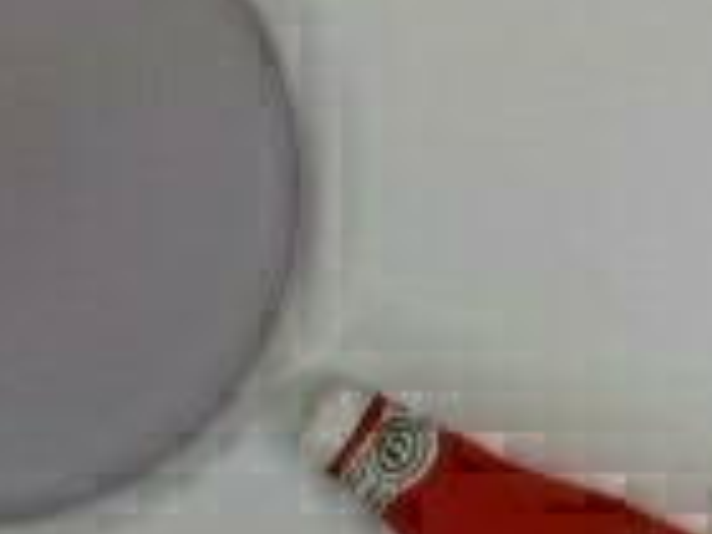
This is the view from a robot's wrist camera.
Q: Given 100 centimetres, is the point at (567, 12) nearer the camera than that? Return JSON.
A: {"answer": true}
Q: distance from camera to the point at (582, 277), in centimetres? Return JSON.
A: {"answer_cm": 56.6}
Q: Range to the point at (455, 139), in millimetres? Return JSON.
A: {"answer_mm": 570}
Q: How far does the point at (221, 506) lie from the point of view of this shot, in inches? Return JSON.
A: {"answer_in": 21.9}
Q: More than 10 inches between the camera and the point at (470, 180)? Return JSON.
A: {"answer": true}
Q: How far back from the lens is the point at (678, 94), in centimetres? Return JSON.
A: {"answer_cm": 57.7}
